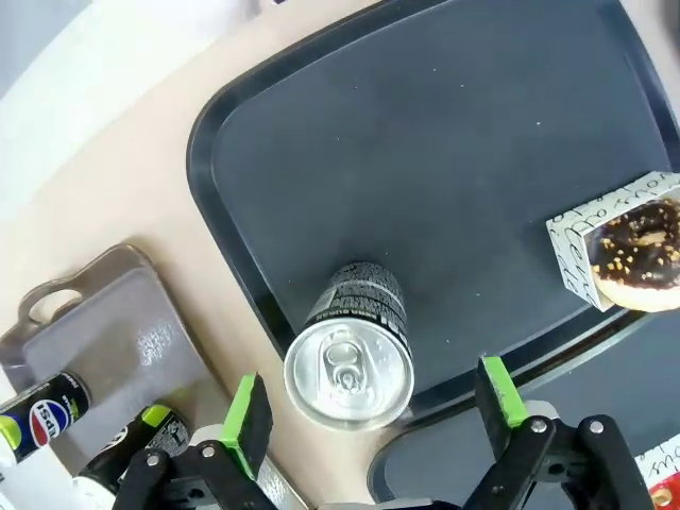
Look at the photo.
Query: Using depth, how far is the point at (225, 495) from the point at (117, 202) in m?
Result: 0.224 m
Query: What's the z-distance of the point at (267, 287) from the camera in m?
Result: 0.259 m
Query: Along the viewing direction, how far away is the point at (472, 356) in m?
Result: 0.272 m
